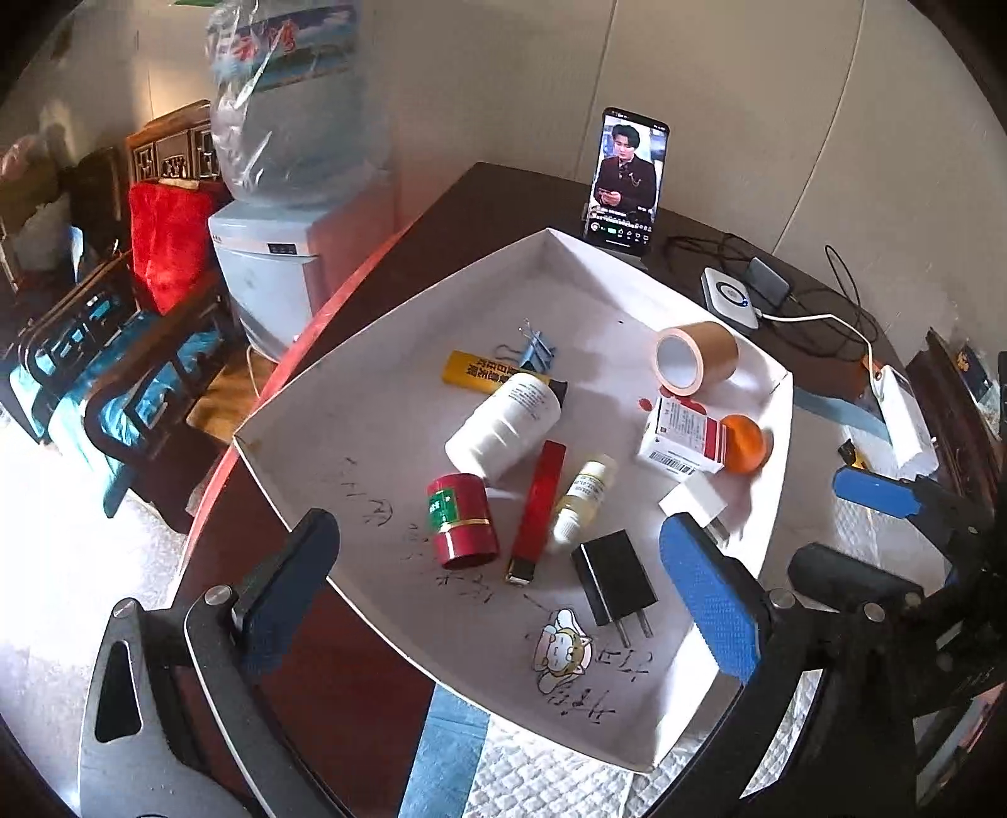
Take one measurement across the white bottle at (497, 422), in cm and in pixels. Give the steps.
Physical span ≈ 3.4 cm
Edge pixels: (481, 404), (525, 453)
Span in the image = √((525 - 481)² + (453 - 404)²) = 66 px
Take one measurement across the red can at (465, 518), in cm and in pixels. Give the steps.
Physical span ≈ 2.8 cm
Edge pixels: (431, 527), (489, 513)
Span in the image = √((489 - 431)² + (527 - 513)²) = 60 px
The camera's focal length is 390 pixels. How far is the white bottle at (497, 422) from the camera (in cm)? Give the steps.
Distance from the camera = focal length · physical span / span in the image = 390 · 3.4 / 66 = 20.1 cm
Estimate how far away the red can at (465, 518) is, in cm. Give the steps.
Distance from the camera = focal length · physical span / span in the image = 390 · 2.8 / 60 = 18.2 cm
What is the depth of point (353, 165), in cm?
47.5
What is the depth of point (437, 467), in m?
0.212
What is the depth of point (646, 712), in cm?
14.0
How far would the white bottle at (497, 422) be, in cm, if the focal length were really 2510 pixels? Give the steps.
Distance from the camera = focal length · physical span / span in the image = 2510 · 3.4 / 66 = 129.3 cm
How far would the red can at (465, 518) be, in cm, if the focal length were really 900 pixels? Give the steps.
Distance from the camera = focal length · physical span / span in the image = 900 · 2.8 / 60 = 42.0 cm
